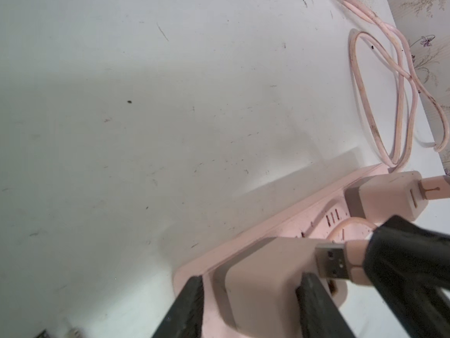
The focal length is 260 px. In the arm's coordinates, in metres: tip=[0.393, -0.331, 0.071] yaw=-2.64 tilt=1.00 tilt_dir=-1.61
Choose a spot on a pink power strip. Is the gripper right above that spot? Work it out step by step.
Pink power strip: at (312, 216)
Spot straight below the gripper: (252, 287)
Error right in the picture ≈ 0.078 m
Error up in the picture ≈ 0.028 m
Picture right, in the arm's axes = (cos(yaw), sin(yaw)) = (cos(-2.64), sin(-2.64)) = (-0.877, -0.481)
Picture up, in the arm's axes = (-sin(yaw), cos(yaw)) = (0.481, -0.877)
Move = error right · picture right + error up · picture up = 0.078 · (-0.877, -0.481) + 0.028 · (0.481, -0.877) = (-0.055, -0.062) m
New position = tip + move = (0.393, -0.331) + (-0.055, -0.062) = (0.338, -0.393) m
Distance to move = √((-0.055)² + (-0.062)²) = 0.083 m
Lined up (within 0.02 m)? 0.083 ≥ 0.02, so no
